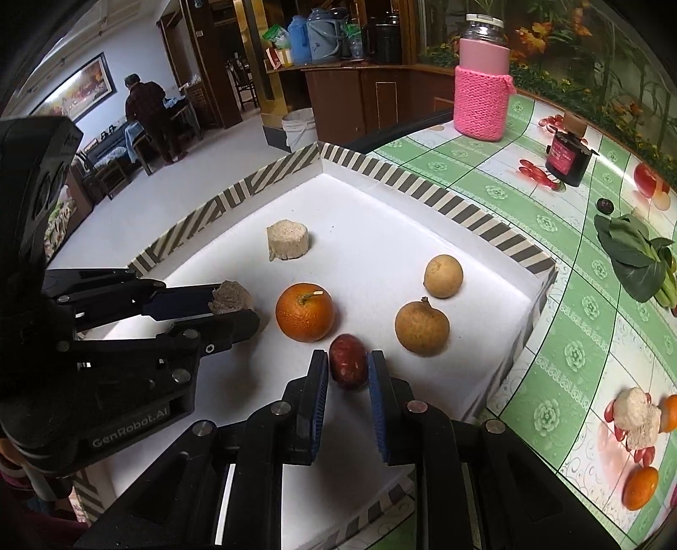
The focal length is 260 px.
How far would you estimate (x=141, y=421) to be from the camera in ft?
0.179

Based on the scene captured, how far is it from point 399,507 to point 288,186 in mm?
253

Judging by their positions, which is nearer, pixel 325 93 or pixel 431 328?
pixel 431 328

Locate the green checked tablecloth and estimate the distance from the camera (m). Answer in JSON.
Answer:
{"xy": [562, 352], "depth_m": 0.119}

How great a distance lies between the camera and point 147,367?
0.072 m

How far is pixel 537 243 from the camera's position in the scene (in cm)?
16.8

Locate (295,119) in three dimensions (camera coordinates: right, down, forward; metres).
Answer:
(-0.349, -1.208, 1.525)

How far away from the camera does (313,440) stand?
0.228 feet

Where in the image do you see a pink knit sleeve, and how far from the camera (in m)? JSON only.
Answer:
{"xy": [482, 91], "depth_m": 0.215}

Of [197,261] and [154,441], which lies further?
[197,261]

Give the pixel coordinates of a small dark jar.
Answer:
(567, 163)

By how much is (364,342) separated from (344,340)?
0.059 ft

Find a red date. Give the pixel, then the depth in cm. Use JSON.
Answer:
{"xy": [348, 366], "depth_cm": 11.8}

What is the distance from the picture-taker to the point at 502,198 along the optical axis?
0.659 ft

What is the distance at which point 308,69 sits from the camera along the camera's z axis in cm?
104.8

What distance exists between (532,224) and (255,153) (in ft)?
7.697

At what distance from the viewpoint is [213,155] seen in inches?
85.87

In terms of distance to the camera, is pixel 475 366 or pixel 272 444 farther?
pixel 475 366

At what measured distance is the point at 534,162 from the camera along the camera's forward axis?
0.244m

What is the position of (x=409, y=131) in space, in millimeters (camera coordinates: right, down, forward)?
(84, -210, 288)

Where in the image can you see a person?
(147, 115)

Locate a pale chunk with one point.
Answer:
[634,412]

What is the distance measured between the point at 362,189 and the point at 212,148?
2996 mm
